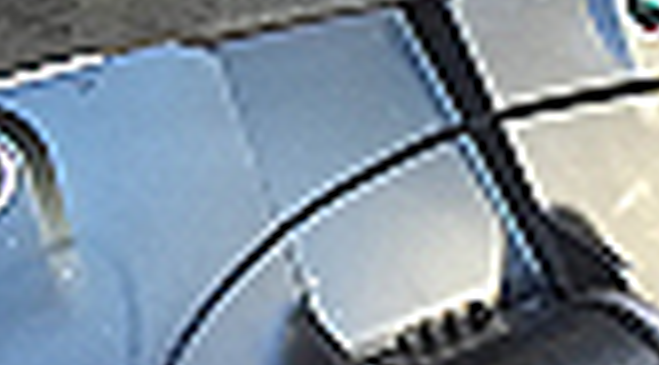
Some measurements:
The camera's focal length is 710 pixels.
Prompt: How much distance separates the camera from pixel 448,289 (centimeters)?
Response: 51.5

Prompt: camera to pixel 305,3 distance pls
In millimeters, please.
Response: 821

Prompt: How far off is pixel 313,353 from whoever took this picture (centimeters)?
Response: 43.0

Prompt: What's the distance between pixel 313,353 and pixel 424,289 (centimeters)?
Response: 11.2

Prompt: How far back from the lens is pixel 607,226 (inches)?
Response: 21.7

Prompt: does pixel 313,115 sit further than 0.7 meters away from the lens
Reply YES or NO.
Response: NO.

